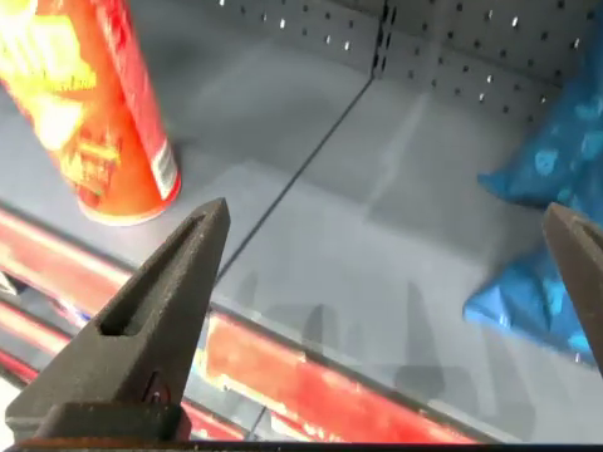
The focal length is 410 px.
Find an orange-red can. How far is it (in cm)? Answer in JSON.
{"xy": [84, 114], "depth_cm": 21.5}
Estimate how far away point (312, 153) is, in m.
0.355
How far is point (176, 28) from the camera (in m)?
0.459
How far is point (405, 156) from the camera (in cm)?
36.8
